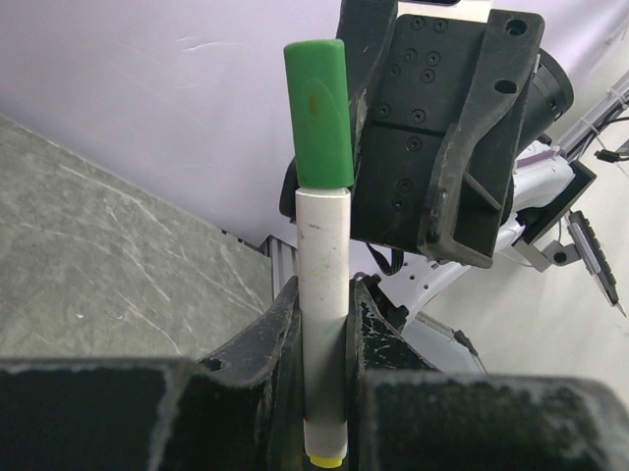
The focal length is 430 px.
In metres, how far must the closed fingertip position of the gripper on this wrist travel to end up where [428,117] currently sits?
0.081

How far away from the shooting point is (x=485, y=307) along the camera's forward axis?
1.170m

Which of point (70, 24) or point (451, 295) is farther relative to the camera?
point (451, 295)

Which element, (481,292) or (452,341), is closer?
(452,341)

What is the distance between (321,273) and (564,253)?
0.836 m

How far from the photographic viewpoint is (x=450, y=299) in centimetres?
111.8

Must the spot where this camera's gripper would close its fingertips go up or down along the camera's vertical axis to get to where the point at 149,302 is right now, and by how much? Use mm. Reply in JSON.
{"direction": "down", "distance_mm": 53}

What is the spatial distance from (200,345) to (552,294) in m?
1.123

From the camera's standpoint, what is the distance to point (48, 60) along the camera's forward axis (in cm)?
57.5

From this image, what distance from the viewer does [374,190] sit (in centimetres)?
17.3

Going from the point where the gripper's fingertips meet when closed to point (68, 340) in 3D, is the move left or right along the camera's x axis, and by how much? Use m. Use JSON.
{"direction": "left", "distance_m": 0.214}

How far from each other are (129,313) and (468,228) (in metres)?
0.375

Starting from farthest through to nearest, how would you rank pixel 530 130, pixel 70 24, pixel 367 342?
pixel 70 24 → pixel 530 130 → pixel 367 342

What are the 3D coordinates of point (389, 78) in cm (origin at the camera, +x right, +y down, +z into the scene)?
(3.2, -6.5, 17.5)

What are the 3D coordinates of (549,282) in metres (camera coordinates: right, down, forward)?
(0.686, 0.137, 1.179)

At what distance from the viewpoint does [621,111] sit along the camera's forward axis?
644mm

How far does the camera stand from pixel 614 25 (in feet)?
2.174

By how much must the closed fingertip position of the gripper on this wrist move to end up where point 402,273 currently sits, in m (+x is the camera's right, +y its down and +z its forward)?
(0.091, 0.024, 0.313)

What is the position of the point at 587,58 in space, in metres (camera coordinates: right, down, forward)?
(0.469, -0.305, 0.689)

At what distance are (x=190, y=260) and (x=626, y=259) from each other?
1.262 m

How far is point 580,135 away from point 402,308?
49.8 centimetres

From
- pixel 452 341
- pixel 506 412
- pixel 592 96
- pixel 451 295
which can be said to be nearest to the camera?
pixel 506 412

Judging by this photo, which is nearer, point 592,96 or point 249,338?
point 249,338

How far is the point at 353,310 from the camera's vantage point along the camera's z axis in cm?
10.7

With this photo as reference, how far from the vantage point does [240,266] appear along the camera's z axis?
0.625 meters

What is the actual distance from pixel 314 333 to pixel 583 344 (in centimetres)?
163.5

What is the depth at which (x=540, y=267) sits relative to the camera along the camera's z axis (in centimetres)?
81.0
